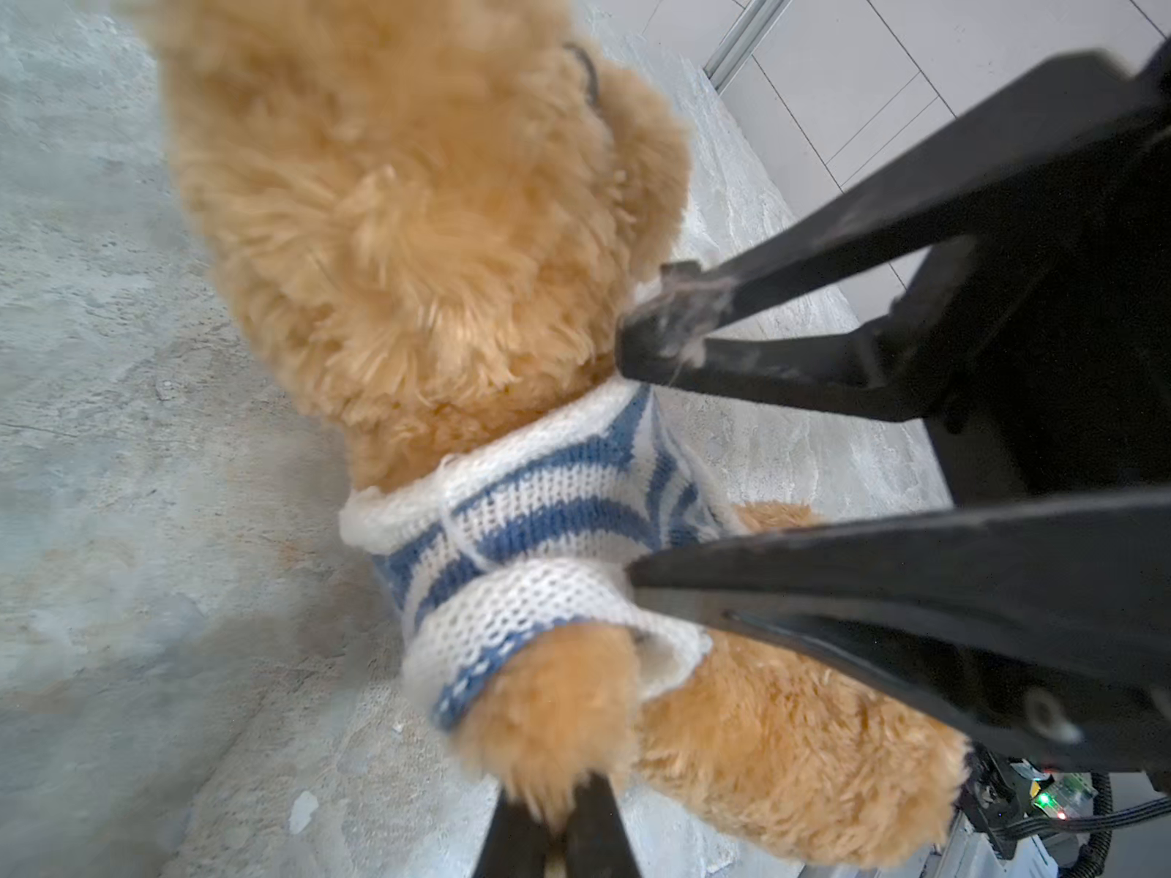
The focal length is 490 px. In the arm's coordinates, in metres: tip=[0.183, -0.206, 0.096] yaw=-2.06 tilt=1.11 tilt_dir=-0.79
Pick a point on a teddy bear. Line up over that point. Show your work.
Teddy bear: at (408, 227)
Spot straight below the gripper: (549, 752)
Error right in the image ≈ -0.050 m
Error up in the image ≈ 0.065 m
Image right, in the arm's axes = (cos(yaw), sin(yaw)) = (cos(-2.06), sin(-2.06)) = (-0.470, -0.883)
Image up, in the arm's axes = (-sin(yaw), cos(yaw)) = (0.883, -0.470)
Move = error right · image right + error up · image up = -0.050 · (-0.470, -0.883) + 0.065 · (0.883, -0.470) = (0.081, 0.014) m
Target = tip + move = (0.183, -0.206) + (0.081, 0.014) = (0.264, -0.192) m
Distance to move = √(0.081² + 0.014²) = 0.082 m
Lined up before the move (within 0.02 m)? 0.082 ≥ 0.02, so no
